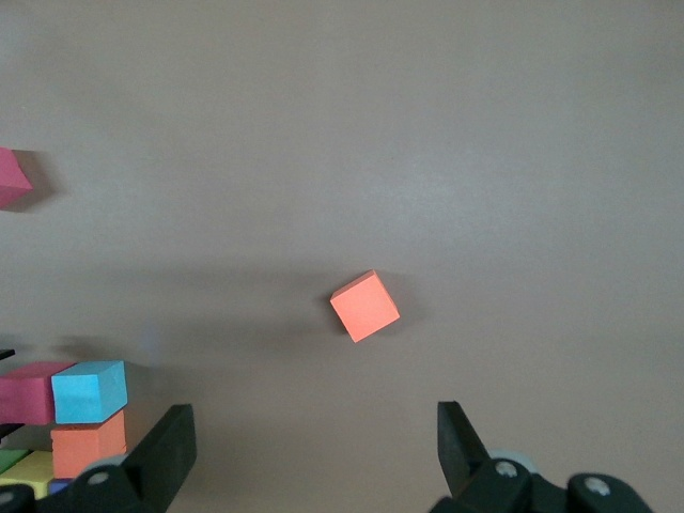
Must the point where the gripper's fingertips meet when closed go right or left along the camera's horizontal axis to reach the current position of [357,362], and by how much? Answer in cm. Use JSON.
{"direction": "right", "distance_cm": 2.8}

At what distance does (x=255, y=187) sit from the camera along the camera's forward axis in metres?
0.540

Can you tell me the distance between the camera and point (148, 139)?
54.0 cm

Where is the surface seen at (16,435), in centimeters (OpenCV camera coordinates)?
(-45.9, 24.8, 57.4)

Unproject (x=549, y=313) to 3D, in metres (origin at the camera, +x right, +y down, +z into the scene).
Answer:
(0.269, 0.072, 0.538)

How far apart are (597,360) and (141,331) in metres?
0.610

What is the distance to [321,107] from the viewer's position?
53.0 cm

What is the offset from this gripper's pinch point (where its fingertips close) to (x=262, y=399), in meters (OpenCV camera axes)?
(-0.100, 0.131, 0.395)

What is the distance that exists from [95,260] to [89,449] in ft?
0.788

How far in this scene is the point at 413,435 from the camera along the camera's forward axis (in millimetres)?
556

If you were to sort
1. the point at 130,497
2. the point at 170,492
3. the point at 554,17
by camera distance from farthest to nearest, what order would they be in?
1. the point at 554,17
2. the point at 170,492
3. the point at 130,497

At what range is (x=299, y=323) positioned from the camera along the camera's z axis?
550 mm

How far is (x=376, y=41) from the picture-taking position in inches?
20.55

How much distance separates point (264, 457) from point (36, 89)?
1.899ft

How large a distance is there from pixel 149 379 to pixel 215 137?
0.340 metres

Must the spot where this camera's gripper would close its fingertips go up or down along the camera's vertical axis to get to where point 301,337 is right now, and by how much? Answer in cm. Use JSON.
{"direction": "down", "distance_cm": 4.5}

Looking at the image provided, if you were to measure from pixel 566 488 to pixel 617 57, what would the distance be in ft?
1.936

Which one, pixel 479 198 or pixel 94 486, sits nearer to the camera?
pixel 94 486

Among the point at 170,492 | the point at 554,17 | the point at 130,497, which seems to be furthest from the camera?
the point at 554,17

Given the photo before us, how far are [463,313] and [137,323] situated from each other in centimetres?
43.7

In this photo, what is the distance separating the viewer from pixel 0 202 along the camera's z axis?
537mm

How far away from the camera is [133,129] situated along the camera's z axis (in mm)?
540

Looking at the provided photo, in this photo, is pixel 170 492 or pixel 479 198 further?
pixel 479 198

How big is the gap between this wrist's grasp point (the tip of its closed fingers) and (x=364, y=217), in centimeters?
39.3

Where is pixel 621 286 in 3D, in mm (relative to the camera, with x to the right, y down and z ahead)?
(360, 37, 532)

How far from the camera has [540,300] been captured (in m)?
0.537

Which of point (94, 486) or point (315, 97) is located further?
point (315, 97)
